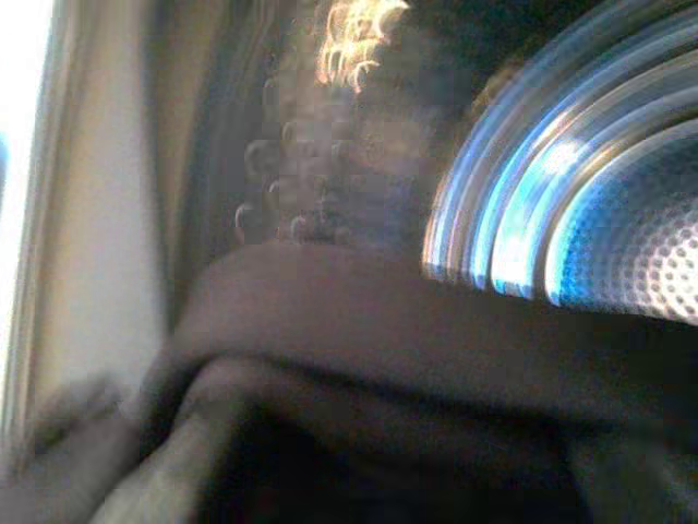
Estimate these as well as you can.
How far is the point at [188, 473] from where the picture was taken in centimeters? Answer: 6.3 centimeters
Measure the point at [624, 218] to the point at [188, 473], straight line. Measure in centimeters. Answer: 52.1 centimeters
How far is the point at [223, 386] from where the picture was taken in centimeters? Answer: 7.3 centimeters
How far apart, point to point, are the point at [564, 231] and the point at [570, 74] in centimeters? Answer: 16.8 centimeters
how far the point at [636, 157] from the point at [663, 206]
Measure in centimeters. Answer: 5.8 centimeters
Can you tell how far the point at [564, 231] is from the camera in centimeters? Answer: 49.8 centimeters
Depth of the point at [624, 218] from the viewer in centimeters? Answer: 47.0 centimeters
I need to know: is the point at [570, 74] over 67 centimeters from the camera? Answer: No
